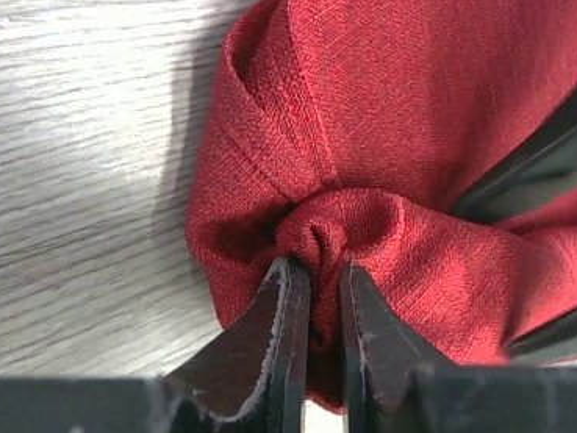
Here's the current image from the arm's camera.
How far away along the pointing direction is the dark red cloth napkin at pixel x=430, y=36 from the gripper fingertips? Tell me briefly.
77 millimetres ahead.
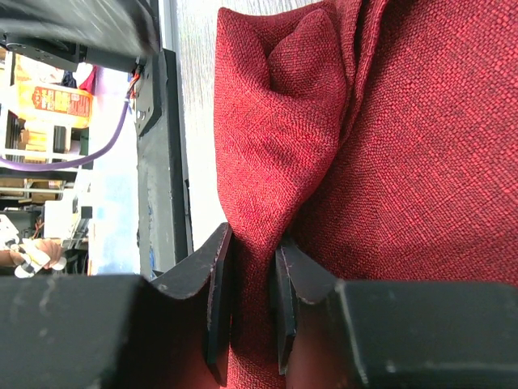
How far away along the pointing direction is the cloth at pixel x=366, y=115 from the gripper fingertips? Tell me briefly.
10 millimetres ahead.
